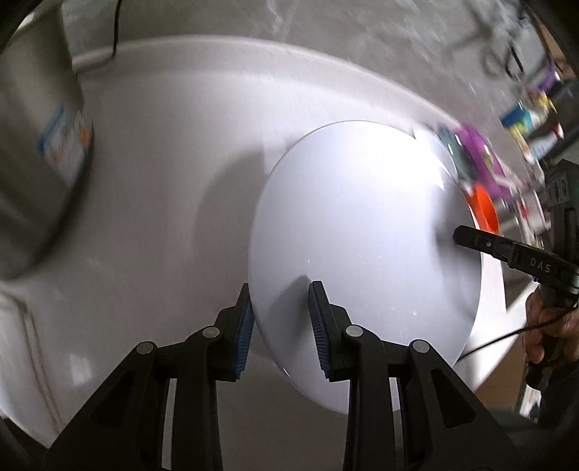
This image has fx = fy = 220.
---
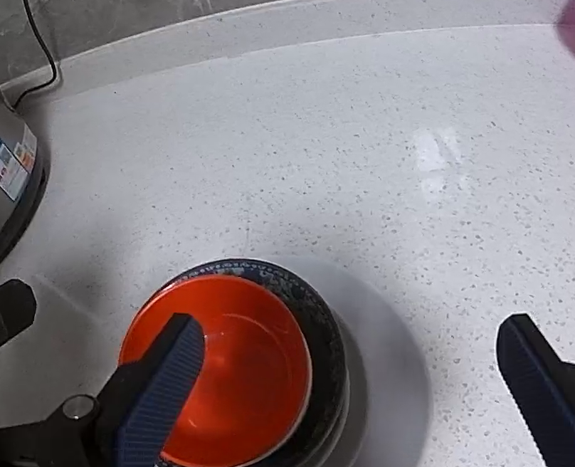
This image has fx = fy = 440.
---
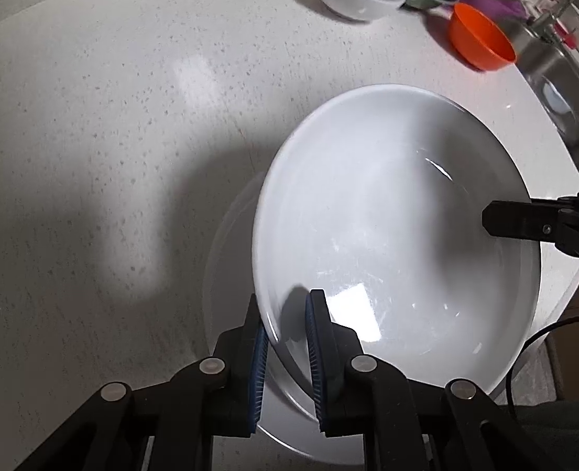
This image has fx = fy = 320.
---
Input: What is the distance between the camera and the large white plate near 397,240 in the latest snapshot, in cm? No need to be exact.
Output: I'd say 16 cm.
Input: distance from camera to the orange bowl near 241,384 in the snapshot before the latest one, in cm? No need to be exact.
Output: Roughly 22 cm from the viewpoint.
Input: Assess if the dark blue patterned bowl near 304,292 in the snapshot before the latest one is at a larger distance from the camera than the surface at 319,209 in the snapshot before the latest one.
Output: no
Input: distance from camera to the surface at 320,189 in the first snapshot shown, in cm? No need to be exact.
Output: I'd estimate 14 cm.
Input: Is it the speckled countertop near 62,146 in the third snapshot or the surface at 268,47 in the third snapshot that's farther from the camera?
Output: The surface at 268,47 in the third snapshot, I'd say.
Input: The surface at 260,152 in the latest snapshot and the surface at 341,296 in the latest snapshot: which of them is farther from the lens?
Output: I'd go with the surface at 260,152 in the latest snapshot.
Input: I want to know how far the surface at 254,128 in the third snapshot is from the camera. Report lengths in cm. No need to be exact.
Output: Somewhere near 28 cm.
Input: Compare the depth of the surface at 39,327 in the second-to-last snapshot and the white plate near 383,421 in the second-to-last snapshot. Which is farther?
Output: Farther: the surface at 39,327 in the second-to-last snapshot
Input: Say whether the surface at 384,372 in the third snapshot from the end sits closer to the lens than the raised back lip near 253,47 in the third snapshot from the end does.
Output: yes
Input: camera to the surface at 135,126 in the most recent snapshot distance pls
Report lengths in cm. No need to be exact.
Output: Estimated at 25 cm.
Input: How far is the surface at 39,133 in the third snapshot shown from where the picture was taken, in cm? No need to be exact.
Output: It's 22 cm away.
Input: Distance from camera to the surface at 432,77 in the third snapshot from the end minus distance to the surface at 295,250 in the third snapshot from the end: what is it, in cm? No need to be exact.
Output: By about 18 cm.
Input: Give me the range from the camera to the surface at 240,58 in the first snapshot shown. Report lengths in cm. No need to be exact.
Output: Maybe 30 cm.
